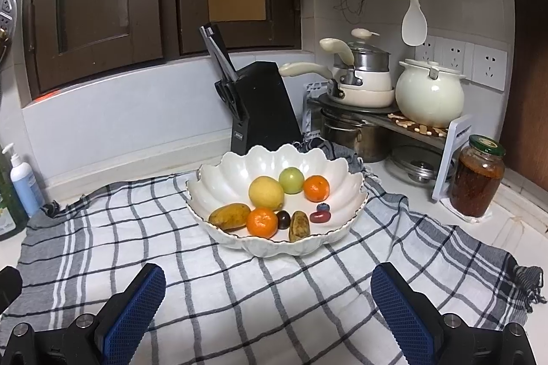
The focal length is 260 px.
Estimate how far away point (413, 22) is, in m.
0.422
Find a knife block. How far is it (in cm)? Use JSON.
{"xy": [264, 110], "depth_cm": 55.6}
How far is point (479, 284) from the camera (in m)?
0.271
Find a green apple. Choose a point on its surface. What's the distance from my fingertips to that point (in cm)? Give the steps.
Where the fingertips would meet: at (270, 262), depth: about 12.9 cm
Green apple: at (291, 179), depth: about 47.6 cm
Ahead = object depth - fingertip depth = 47.6 - 12.9 = 34.7 cm
Right of the fingertips: about 4.2 cm
Down from the fingertips: about -5.5 cm
Straight-line distance = sqrt(ahead^2 + right^2 + down^2) = sqrt(34.7^2 + 4.2^2 + (-5.5)^2) = 35.4 cm
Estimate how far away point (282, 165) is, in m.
0.523
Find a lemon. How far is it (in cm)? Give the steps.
Position in the image: (266, 191)
Edges: (248, 190), (284, 196)
Size in pixels = sqrt((284 - 248)^2 + (196 - 190)^2) = 36 px
Actual size: about 6.1 cm
Depth = focal length * actual size / size in pixels = 260 * 6.1 / 36 = 44.1 cm
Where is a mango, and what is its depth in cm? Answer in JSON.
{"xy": [229, 216], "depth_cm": 37.2}
